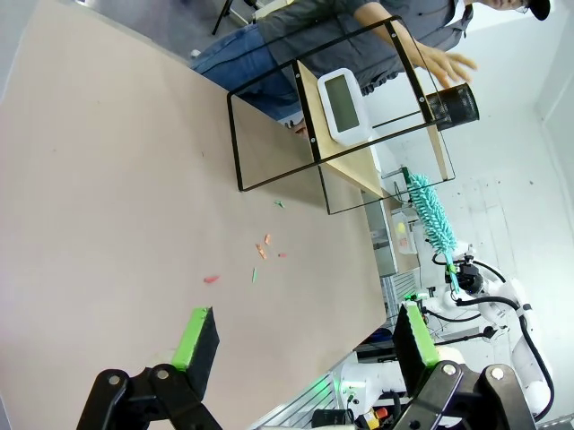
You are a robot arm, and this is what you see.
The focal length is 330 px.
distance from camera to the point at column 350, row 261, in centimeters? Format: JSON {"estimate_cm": 95.8}
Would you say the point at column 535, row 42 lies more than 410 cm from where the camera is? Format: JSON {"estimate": false}
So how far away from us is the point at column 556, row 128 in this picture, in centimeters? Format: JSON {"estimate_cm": 242.0}
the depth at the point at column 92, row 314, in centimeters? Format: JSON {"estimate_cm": 28.2}
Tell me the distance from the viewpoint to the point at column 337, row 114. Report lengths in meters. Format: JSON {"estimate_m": 0.546}
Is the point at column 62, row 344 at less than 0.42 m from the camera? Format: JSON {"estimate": true}
